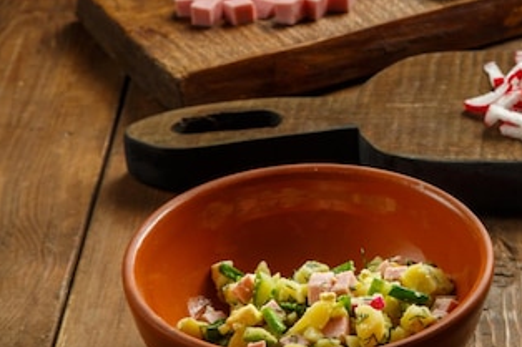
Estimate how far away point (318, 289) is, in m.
1.740
